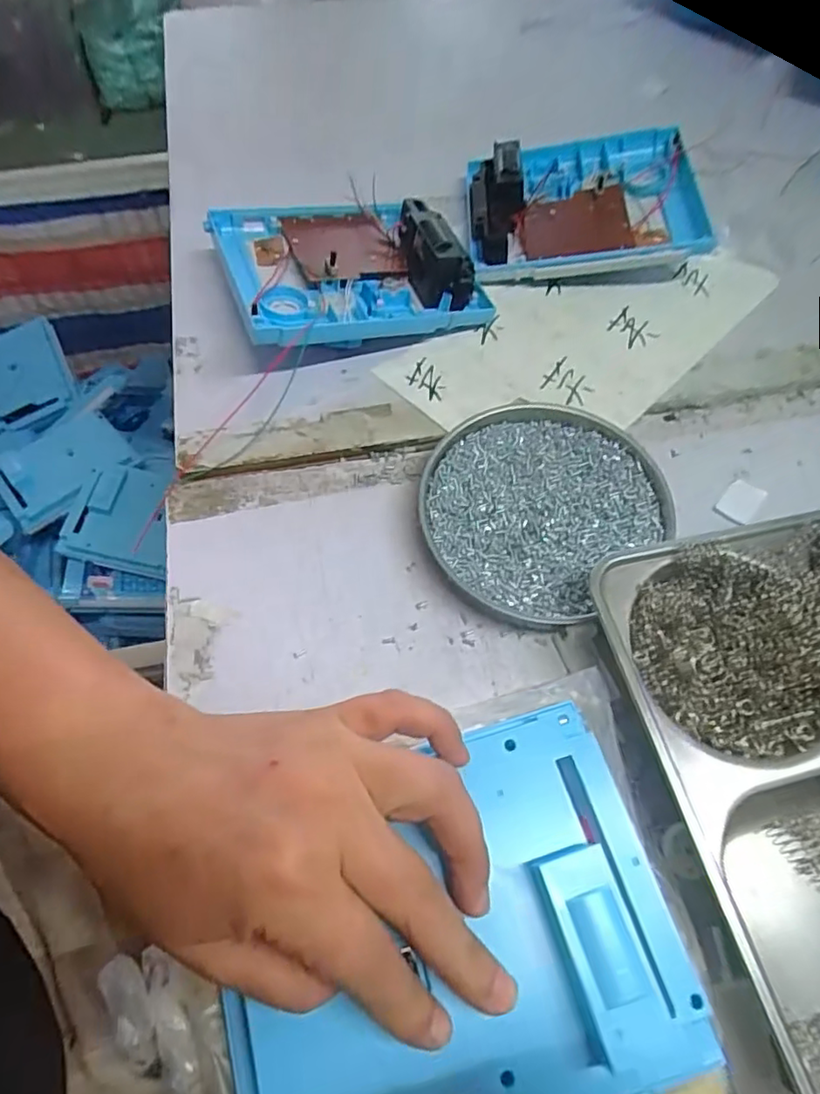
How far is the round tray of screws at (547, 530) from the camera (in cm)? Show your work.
Edges: (418, 518), (675, 518)
Actual size ≈ 14.8 cm
Apparent size = 675 - 418 = 257 px
Focal length ≈ 610 px
Depth = focal length * actual size / apparent size = 610 * 14.8 / 257 = 35.1 cm
